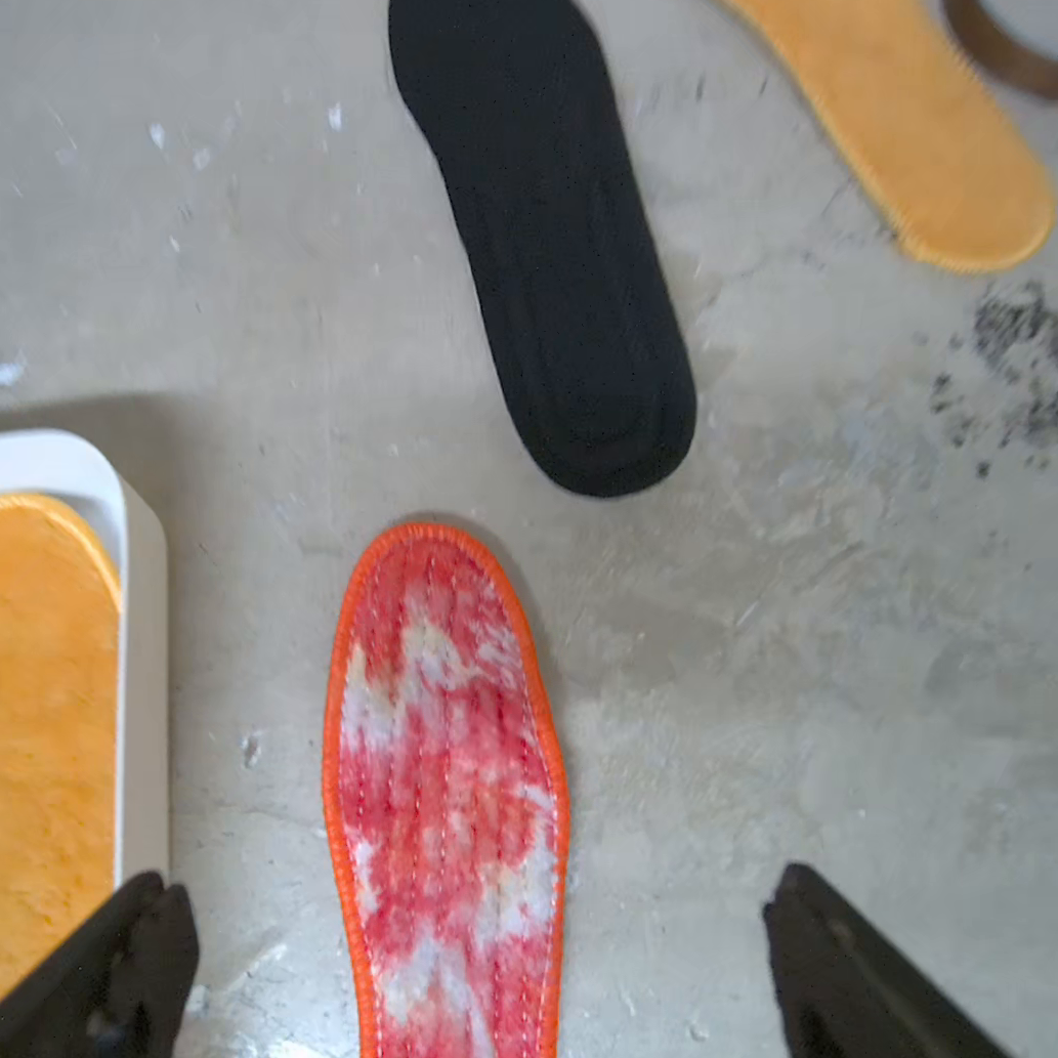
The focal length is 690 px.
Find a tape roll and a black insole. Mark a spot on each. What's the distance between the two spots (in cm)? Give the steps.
Tape roll: at (1014, 58), depth ≈ 25.8 cm
Black insole: at (495, 49), depth ≈ 26.9 cm
Offset across the image ≈ 19.4 cm
Depth offset = 26.9 - 25.8 = 1.1 cm
Straight-line distance = √(offset across the image² + depth offset²) = √(19.4² + 1.1²) = 19.4 cm
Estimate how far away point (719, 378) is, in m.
0.244
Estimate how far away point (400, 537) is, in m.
0.227
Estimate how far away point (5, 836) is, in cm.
20.4
